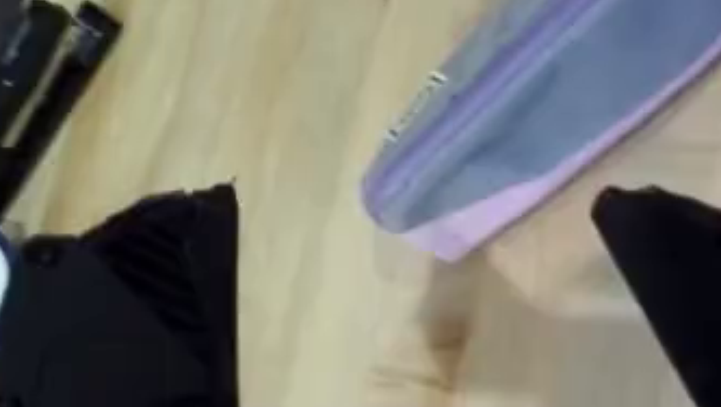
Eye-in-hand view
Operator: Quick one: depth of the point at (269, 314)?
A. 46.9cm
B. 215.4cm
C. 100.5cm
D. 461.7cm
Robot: A.
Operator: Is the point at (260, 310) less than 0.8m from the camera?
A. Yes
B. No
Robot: A.
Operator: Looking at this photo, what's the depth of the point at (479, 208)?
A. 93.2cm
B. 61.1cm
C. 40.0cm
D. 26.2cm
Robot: C.
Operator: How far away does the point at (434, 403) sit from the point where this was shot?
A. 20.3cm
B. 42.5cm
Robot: B.
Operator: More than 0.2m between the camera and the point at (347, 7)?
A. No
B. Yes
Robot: B.
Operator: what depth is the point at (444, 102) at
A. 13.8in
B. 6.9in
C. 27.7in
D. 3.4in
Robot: A.
